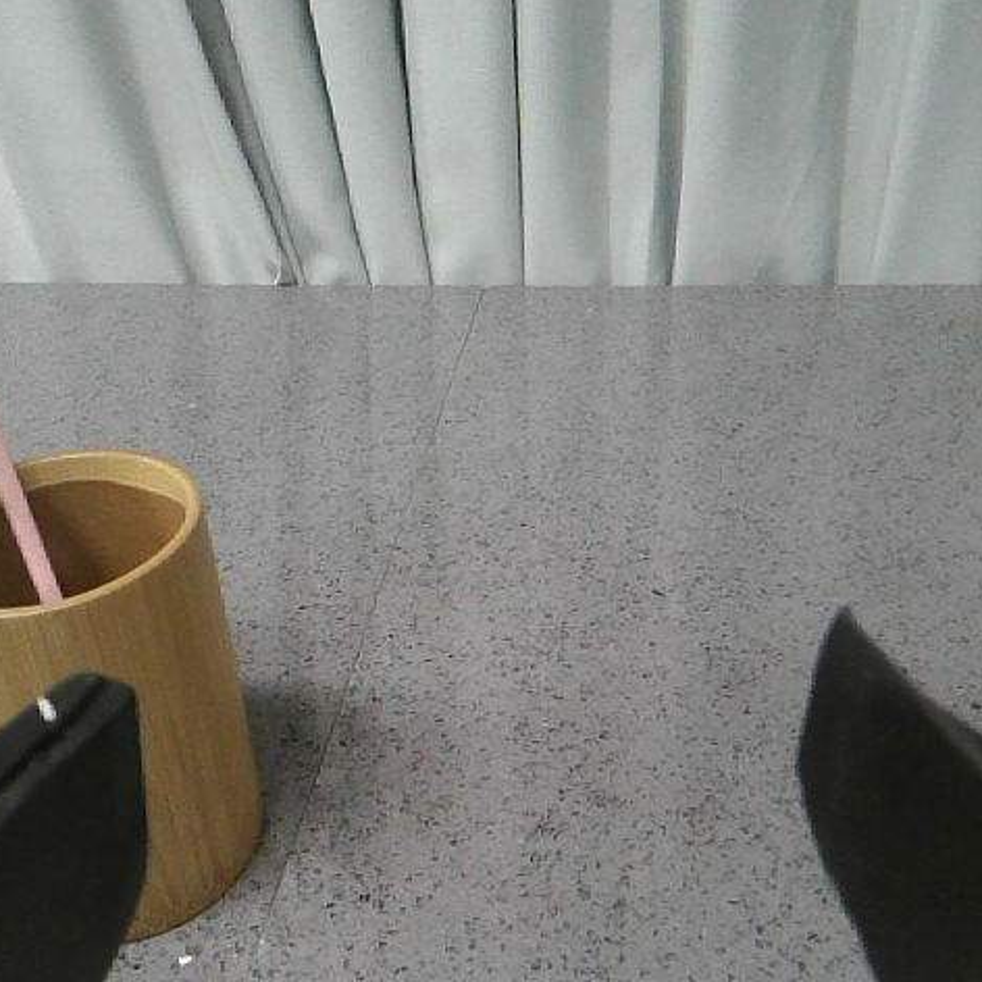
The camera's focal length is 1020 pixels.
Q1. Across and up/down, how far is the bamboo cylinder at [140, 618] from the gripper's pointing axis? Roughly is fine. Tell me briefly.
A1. Go 0.08 m to the left and 0.06 m down.

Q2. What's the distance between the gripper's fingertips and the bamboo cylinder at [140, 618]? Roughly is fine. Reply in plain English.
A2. Straight-line range from the fingertips to the bamboo cylinder at [140, 618]: 0.17 m.

